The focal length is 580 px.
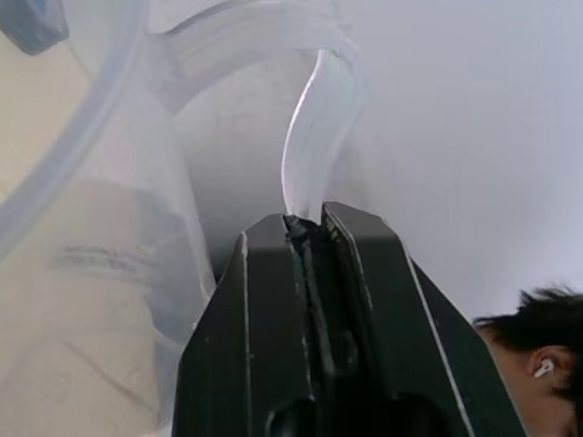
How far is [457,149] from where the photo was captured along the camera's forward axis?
88.6cm

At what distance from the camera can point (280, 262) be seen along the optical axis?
0.229 feet

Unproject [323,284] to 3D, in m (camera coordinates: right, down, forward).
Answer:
(0.004, 0.008, 0.070)

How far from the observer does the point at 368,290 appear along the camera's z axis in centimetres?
6.6

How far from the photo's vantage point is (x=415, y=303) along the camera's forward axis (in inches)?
2.60

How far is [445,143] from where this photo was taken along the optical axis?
2.904 feet

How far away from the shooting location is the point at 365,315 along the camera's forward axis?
64mm

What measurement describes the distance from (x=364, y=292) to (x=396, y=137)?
848 millimetres

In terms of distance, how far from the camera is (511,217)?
93.7cm

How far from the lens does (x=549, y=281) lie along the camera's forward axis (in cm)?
100.3

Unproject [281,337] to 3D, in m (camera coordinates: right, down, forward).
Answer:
(-0.001, 0.013, 0.061)

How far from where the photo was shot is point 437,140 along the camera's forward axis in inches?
34.85

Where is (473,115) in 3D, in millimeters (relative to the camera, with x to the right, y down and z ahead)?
(259, -147, 852)
